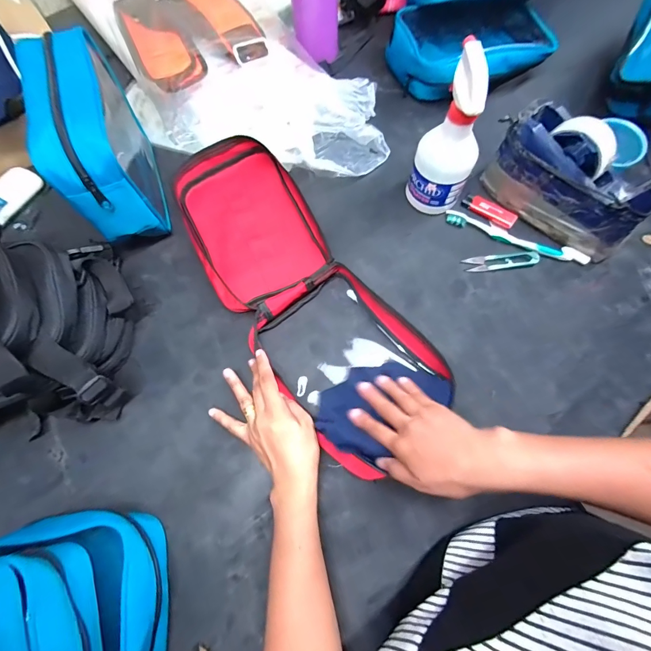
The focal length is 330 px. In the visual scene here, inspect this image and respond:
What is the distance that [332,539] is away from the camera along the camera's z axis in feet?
1.196

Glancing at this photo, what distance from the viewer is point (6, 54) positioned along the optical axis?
1.423ft

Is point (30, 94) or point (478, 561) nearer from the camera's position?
point (478, 561)

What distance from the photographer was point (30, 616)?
0.238 metres

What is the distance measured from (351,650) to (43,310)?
1.557ft

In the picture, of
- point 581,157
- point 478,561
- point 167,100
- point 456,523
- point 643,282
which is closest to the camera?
point 478,561

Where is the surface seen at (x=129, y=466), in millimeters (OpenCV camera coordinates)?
(-236, 169, 398)

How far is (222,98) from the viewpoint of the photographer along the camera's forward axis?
53.2cm

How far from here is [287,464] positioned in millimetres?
352

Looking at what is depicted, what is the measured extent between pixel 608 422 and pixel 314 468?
351 millimetres

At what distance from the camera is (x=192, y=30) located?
53.6 cm

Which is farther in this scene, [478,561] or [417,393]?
[417,393]

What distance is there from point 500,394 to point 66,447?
0.538 meters

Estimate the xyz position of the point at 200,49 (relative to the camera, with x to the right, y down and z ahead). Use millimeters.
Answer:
(-196, -436, 522)

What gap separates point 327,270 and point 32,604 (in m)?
0.405

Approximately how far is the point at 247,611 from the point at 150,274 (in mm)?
434

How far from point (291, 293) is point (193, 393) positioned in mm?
181

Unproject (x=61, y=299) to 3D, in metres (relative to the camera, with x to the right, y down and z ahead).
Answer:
(-0.289, -0.028, 0.363)

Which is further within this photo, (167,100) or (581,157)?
(167,100)

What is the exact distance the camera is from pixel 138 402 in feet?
1.397

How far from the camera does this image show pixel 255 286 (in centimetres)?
47.1

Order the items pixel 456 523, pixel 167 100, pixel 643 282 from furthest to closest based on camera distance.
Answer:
1. pixel 167 100
2. pixel 643 282
3. pixel 456 523

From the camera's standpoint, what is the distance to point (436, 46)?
555mm
